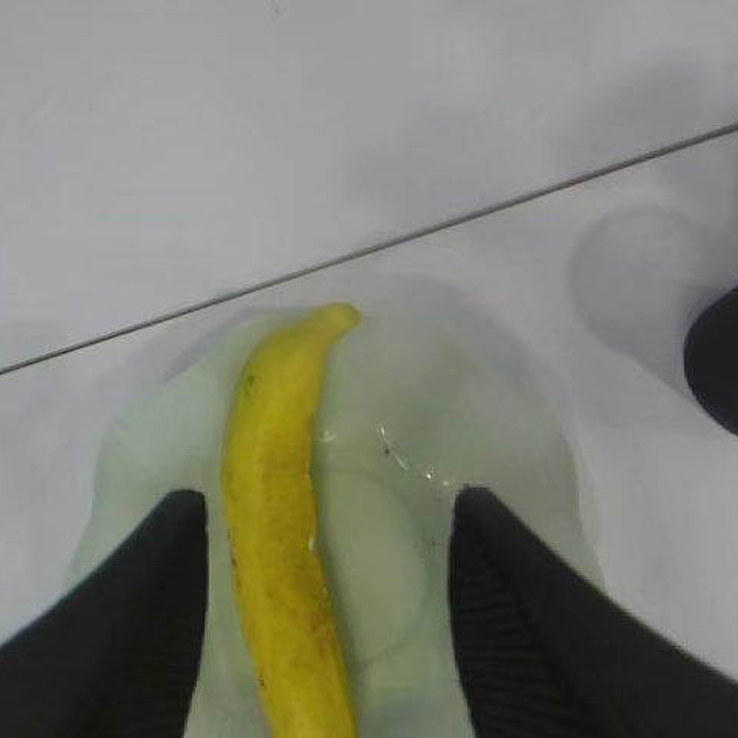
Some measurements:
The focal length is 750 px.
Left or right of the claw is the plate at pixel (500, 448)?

right

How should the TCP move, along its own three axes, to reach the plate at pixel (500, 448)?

0.080 metres right; 0.093 metres down; 0.200 metres forward

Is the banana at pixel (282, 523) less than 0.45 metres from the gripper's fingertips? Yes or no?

yes

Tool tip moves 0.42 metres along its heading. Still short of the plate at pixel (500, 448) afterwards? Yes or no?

no

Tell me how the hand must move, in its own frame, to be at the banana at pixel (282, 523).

0.017 metres left; 0.116 metres down; 0.175 metres forward

